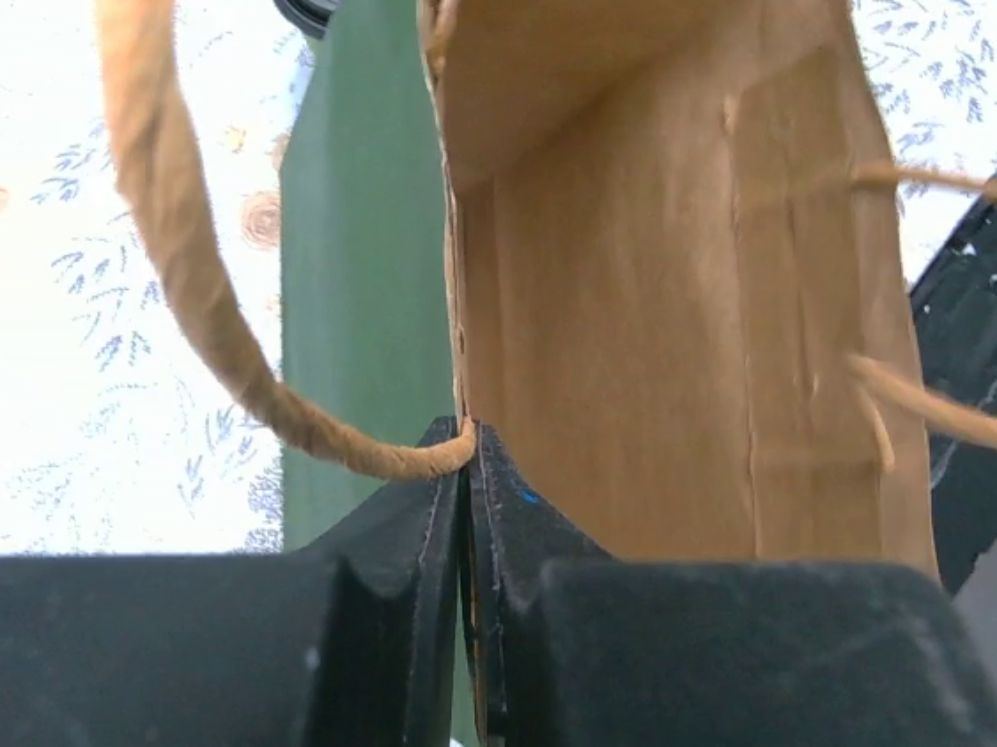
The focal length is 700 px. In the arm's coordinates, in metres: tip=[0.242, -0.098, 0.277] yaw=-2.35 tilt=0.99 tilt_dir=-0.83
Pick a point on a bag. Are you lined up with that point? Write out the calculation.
Bag: at (664, 174)
Going straight down, the gripper lands at: (442, 431)
Error right in the picture ~ 0.070 m
Error up in the picture ~ 0.086 m
Picture right, in the arm's axes = (cos(yaw), sin(yaw)) = (cos(-2.35), sin(-2.35)) = (-0.703, -0.711)
Picture up, in the arm's axes = (-sin(yaw), cos(yaw)) = (0.711, -0.703)
Move = error right * picture right + error up * picture up = 0.070 * (-0.703, -0.711) + 0.086 * (0.711, -0.703) = (0.012, -0.110) m
Goal = tip + move = (0.242, -0.098) + (0.012, -0.110) = (0.254, -0.208) m
Distance to move = sqrt(0.012**2 + (-0.110)**2) = 0.111 m
Lined up (within 0.02 m)? 0.111 >= 0.02, so no
